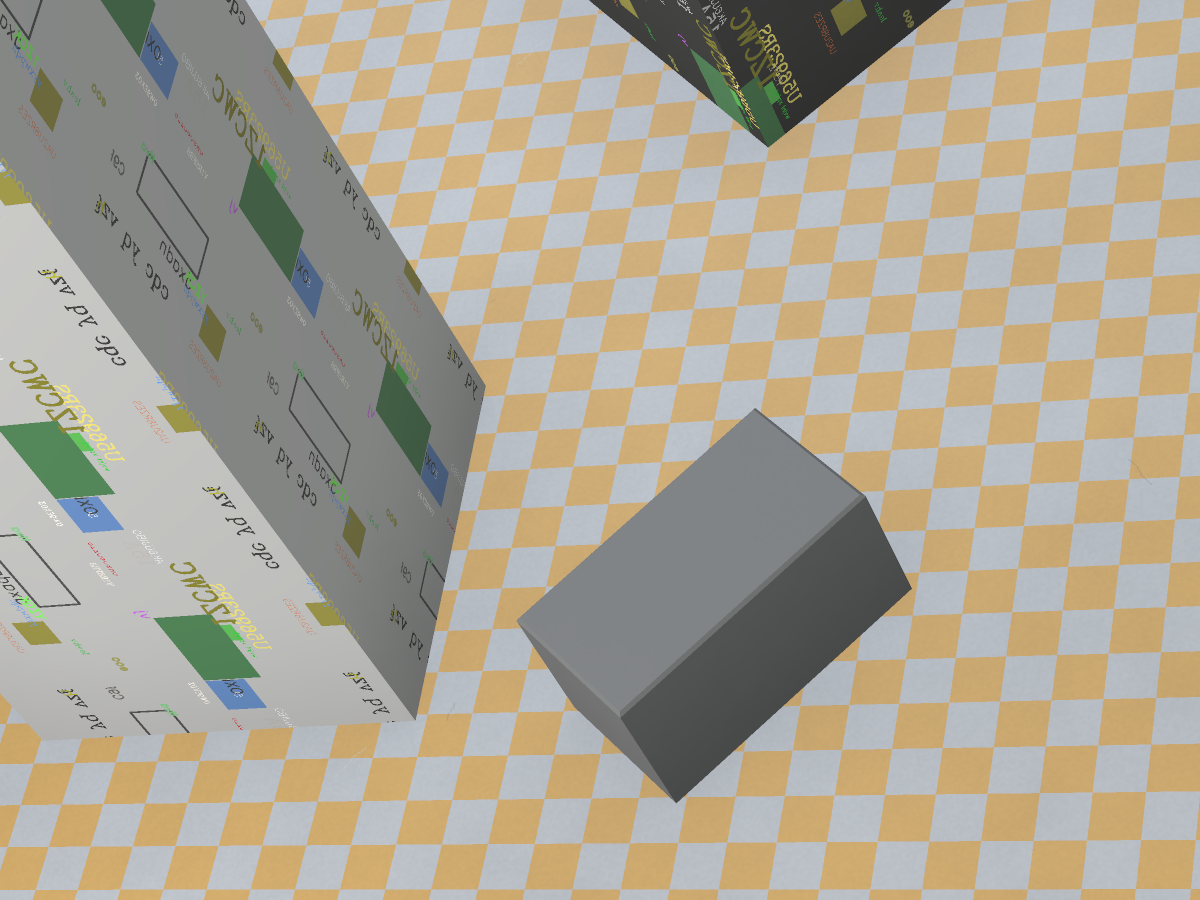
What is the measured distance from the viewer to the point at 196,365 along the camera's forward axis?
1.669 feet

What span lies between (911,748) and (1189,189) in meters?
0.116

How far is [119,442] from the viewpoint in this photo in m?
0.514

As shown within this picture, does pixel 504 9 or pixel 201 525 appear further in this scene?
pixel 504 9

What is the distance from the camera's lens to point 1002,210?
23.39 inches

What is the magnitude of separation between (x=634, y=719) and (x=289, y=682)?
0.233 ft

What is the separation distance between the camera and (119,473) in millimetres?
522

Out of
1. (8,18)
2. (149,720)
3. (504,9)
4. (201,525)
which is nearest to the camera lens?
(8,18)

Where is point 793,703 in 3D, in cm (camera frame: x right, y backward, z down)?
(3.1, -54.8, 4.1)

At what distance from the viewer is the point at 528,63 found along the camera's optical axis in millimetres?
658

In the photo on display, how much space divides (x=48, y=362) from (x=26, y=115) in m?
0.046

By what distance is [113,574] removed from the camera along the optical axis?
547mm

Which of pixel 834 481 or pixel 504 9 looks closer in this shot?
pixel 834 481

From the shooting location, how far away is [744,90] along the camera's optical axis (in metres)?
0.610

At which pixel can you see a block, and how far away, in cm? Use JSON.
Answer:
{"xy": [717, 603], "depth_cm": 52.9}

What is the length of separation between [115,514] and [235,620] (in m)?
0.033

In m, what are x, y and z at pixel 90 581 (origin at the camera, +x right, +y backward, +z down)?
(-0.083, -0.550, 0.021)

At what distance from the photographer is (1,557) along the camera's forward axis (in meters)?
0.548
